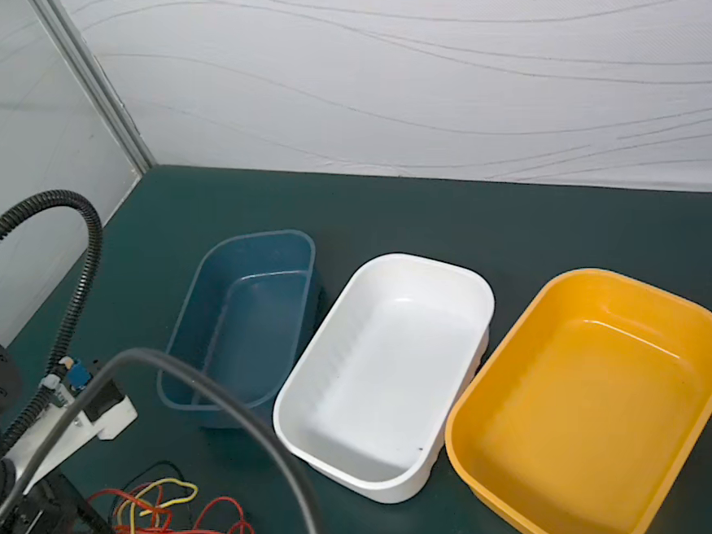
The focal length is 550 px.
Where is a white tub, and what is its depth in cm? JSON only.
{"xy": [385, 368], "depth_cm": 61.2}
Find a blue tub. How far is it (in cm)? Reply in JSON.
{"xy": [249, 310], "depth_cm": 73.3}
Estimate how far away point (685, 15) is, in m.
0.540
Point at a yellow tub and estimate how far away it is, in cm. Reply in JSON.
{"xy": [574, 426], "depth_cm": 51.2}
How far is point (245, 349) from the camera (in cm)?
69.2
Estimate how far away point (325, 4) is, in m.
0.684
